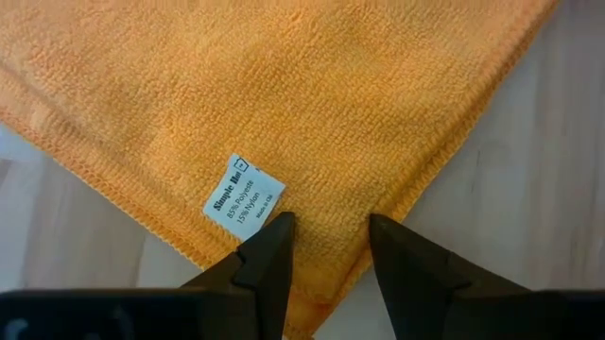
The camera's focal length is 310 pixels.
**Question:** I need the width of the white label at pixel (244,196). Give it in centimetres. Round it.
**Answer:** 2 cm.

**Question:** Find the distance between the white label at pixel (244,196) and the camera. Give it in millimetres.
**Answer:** 105 mm.

